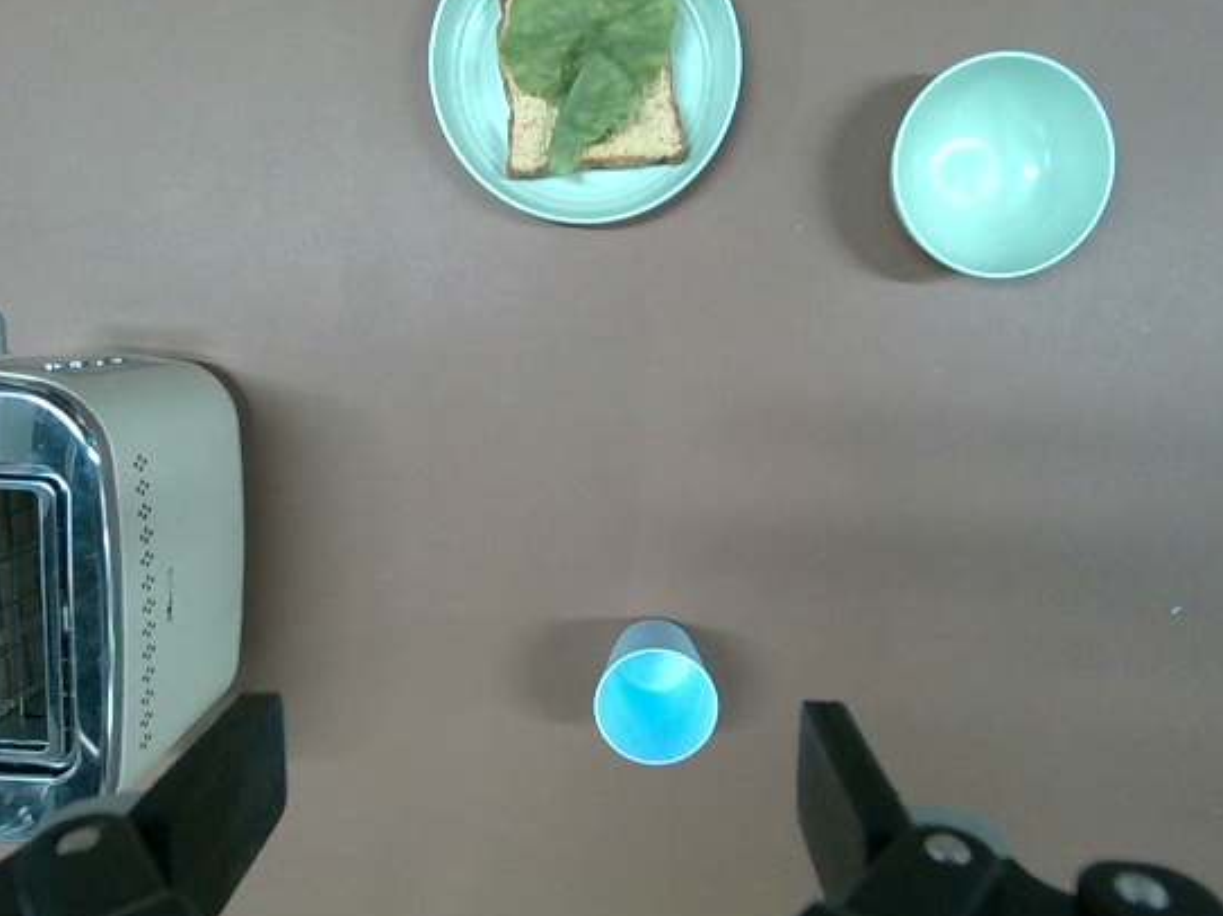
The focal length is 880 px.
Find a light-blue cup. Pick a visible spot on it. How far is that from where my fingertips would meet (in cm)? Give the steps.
Where the fingertips would meet: at (543, 748), depth ≈ 16.4 cm
Light-blue cup: at (653, 702), depth ≈ 60.0 cm
Forward = object depth - fingertip depth = 60.0 - 16.4 = 43.6 cm
Right of the fingertips ≈ 4.8 cm
Down from the fingertips ≈ 13.3 cm
Total distance = √(forward² + right² + down²) = √(43.6² + 4.8² + 13.3²) = 45.8 cm
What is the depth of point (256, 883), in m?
0.657
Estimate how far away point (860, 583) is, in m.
0.620
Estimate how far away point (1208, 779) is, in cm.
63.4
